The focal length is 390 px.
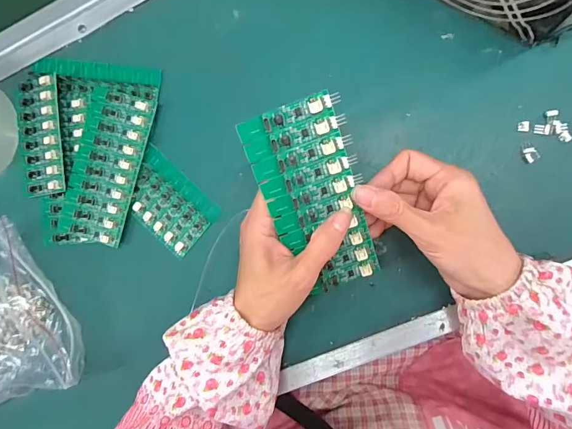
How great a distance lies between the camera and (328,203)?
272mm

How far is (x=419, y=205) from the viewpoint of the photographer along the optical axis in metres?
0.297

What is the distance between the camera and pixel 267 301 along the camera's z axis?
10.67 inches

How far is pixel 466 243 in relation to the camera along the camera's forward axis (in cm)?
24.5

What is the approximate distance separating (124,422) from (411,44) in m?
0.394

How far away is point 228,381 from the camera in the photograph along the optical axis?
28.5 centimetres

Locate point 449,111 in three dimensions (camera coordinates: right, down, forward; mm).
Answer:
(138, -87, 327)

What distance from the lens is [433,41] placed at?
0.328 m

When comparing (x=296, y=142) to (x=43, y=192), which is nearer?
(x=296, y=142)

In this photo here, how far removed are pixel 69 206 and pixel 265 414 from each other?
256 mm

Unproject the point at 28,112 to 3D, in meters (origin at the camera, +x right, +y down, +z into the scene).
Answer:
(-0.249, -0.099, 0.377)

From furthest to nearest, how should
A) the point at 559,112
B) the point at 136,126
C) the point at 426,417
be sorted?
the point at 426,417
the point at 136,126
the point at 559,112

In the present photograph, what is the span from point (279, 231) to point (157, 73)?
208 mm

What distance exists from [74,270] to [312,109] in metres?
0.273

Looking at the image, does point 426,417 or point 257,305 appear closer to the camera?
point 257,305

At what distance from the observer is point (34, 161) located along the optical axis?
0.374 meters

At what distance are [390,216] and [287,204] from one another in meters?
0.070

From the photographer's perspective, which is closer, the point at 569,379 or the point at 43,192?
the point at 569,379

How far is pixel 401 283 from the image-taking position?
326 millimetres

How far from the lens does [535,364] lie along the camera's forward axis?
0.269 metres

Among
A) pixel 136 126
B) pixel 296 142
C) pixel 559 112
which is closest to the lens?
pixel 296 142

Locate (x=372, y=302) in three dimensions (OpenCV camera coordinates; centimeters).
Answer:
(7.4, 7.5, 32.8)

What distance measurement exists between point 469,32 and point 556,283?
0.211 metres
